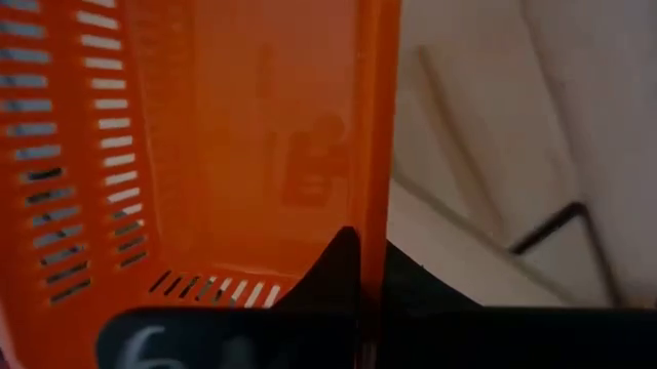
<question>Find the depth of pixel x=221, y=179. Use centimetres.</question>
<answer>About 19.5cm</answer>
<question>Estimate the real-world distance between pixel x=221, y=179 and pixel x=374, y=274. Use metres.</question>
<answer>About 0.144m</answer>
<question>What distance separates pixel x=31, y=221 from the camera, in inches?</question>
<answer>About 5.7in</answer>
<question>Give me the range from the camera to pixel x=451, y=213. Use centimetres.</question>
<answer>About 33.3cm</answer>
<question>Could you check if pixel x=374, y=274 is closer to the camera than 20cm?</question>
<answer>Yep</answer>
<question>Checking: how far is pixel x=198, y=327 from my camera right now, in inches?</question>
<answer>About 1.3in</answer>
